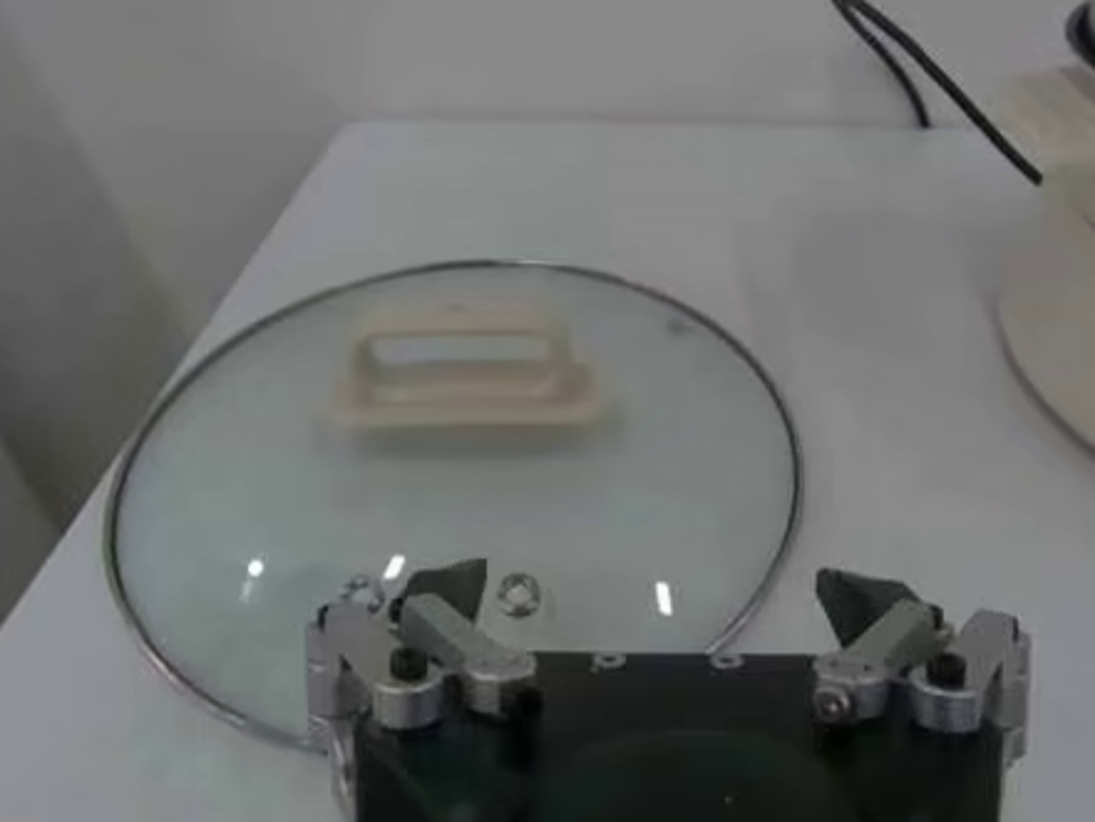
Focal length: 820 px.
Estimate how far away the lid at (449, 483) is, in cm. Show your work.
Real span ≈ 27.9 cm
Endpoints: (108, 561), (784, 408)
Span in pixels = √((784 − 108)² + (561 − 408)²) = 693 px
Depth = focal length × real span ÷ span in pixels = 820 × 27.9 ÷ 693 = 33.0 cm
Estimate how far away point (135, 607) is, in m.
0.282
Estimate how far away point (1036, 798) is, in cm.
24.5
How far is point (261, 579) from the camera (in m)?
0.294
